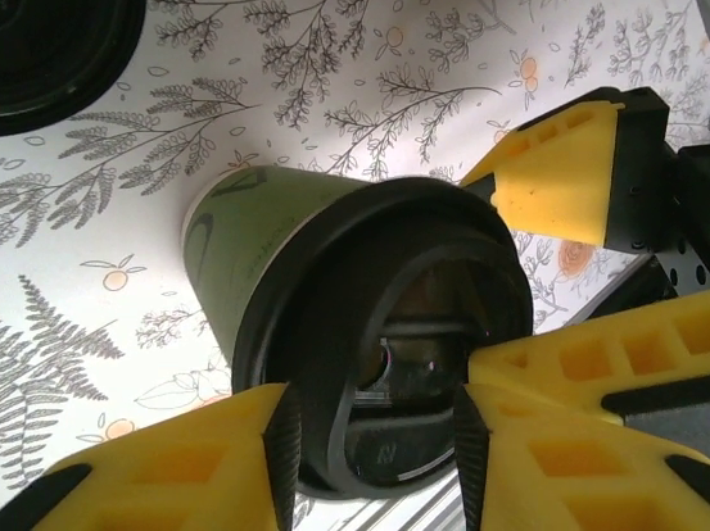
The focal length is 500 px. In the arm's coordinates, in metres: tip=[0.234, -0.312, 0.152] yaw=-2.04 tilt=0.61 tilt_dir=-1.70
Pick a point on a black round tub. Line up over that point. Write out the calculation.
Black round tub: at (30, 18)
Going straight down, the gripper lands at: (348, 381)
Gap right in the image: about -0.043 m
Gap up in the image: about 0.081 m
Image right, in the arm's axes = (cos(yaw), sin(yaw)) = (cos(-2.04), sin(-2.04)) = (-0.452, -0.892)
Image up, in the arm's axes = (-sin(yaw), cos(yaw)) = (0.892, -0.452)
Move = gap right * image right + gap up * image up = -0.043 * (-0.452, -0.892) + 0.081 * (0.892, -0.452) = (0.092, 0.002) m
New position = tip + move = (0.234, -0.312) + (0.092, 0.002) = (0.326, -0.310) m
Distance to move = sqrt(0.092^2 + 0.002^2) = 0.092 m
Lined up before moving (within 0.02 m)? 0.092 >= 0.02, so no
